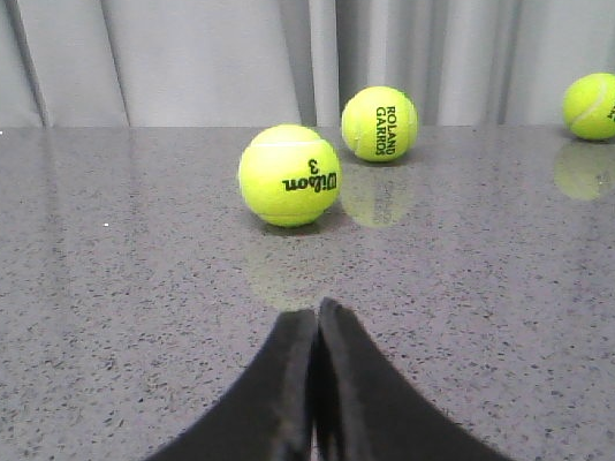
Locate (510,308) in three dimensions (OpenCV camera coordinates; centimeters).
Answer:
(10.4, 4.0, 28.9)

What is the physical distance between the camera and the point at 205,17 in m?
0.594

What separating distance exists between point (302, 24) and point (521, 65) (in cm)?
25.0

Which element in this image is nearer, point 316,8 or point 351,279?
point 351,279

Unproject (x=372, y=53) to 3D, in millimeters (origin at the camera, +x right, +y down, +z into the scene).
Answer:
(71, -193, 612)

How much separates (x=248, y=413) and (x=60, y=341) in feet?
0.734

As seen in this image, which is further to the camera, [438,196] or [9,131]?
[9,131]

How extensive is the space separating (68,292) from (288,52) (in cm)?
39.4

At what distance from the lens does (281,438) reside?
0.238 ft

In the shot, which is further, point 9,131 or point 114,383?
point 9,131

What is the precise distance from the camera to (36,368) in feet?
0.835

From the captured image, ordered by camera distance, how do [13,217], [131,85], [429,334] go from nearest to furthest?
[429,334], [13,217], [131,85]

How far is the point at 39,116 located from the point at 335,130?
339mm

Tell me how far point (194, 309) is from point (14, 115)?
0.475 meters

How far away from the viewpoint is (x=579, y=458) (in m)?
0.201

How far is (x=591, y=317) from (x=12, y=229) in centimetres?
36.2

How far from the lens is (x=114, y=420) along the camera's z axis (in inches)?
8.82

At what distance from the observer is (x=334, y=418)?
88mm

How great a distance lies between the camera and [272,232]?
0.378 meters

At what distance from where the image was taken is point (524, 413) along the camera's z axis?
8.71 inches

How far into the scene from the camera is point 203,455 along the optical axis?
0.067 meters

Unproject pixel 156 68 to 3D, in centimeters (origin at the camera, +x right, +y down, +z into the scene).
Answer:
(-16.6, -17.8, 62.2)

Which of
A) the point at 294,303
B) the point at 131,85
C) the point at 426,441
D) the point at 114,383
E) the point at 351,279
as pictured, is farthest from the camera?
the point at 131,85
